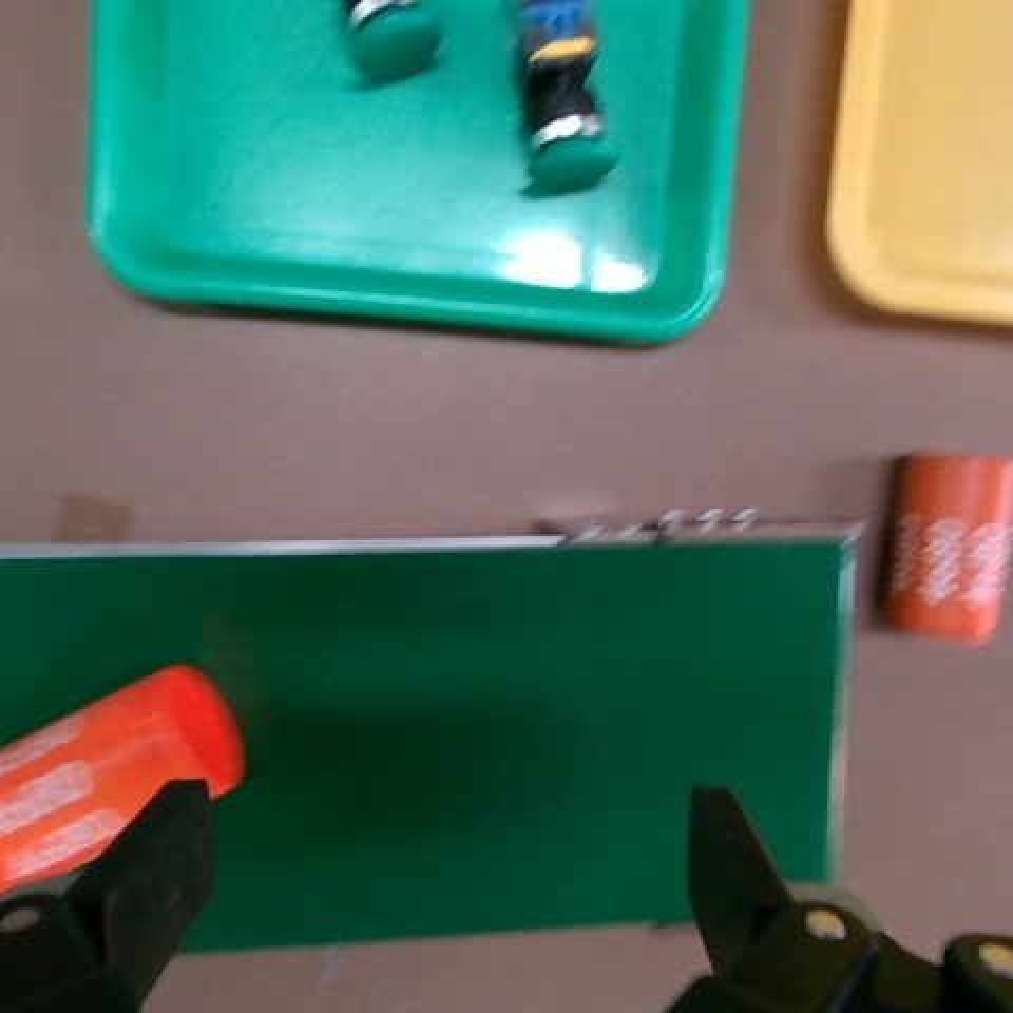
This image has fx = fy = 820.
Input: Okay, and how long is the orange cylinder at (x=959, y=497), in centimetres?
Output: 8.3
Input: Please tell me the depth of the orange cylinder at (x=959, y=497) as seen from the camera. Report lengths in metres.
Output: 0.360
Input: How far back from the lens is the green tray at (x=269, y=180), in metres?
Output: 0.337
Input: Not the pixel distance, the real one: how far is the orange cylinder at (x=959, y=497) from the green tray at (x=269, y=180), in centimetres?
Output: 32.7
